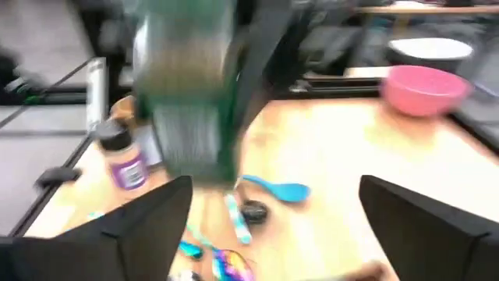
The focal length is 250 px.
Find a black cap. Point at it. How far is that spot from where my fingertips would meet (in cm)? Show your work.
Where the fingertips would meet: pixel (275, 184), depth ≈ 10.9 cm
Black cap: pixel (111, 133), depth ≈ 30.4 cm
Ahead = object depth − fingertip depth = 30.4 − 10.9 = 19.5 cm
Right of the fingertips ≈ -17.8 cm
Down from the fingertips ≈ -2.9 cm
Total distance = √(ahead² + right² + down²) = √(19.5² + (-17.8)² + (-2.9)²) = 26.6 cm
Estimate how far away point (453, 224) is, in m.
0.064
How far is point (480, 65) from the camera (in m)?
2.391
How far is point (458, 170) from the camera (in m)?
0.408
